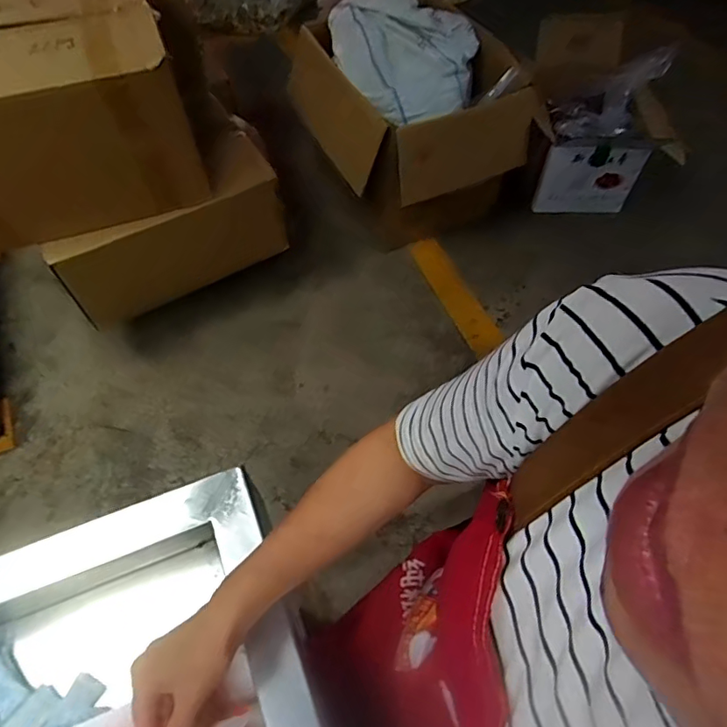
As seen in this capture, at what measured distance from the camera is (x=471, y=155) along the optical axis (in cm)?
137.6

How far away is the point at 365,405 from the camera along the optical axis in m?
1.378

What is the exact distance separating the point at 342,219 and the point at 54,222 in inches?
29.29

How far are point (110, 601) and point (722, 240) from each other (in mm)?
1317

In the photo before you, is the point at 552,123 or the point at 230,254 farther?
the point at 552,123

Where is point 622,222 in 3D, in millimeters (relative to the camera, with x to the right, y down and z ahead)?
(644, -352, 1307)

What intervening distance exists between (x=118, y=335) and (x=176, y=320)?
157 mm

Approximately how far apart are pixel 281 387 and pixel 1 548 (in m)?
0.711

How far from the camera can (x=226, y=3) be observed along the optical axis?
2.120 meters

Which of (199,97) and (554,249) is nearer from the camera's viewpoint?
(199,97)

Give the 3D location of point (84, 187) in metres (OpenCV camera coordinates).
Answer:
(-0.542, -0.341, 1.021)

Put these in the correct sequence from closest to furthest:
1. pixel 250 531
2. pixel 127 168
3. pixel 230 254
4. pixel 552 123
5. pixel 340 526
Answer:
pixel 340 526
pixel 250 531
pixel 127 168
pixel 230 254
pixel 552 123

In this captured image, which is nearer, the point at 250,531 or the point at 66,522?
the point at 250,531

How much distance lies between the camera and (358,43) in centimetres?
146.8

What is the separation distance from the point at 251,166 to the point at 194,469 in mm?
732

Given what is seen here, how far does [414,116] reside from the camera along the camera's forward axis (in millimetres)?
1436

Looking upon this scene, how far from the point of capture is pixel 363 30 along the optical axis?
1459 mm

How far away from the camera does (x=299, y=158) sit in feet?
4.904

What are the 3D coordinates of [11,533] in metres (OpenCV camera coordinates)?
(-0.791, 0.383, 1.183)

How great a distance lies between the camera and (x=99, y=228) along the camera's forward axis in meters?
1.094

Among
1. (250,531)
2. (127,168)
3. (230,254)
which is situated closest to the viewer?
(250,531)

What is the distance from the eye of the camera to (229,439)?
131.3 centimetres

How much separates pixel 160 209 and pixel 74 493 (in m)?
0.698
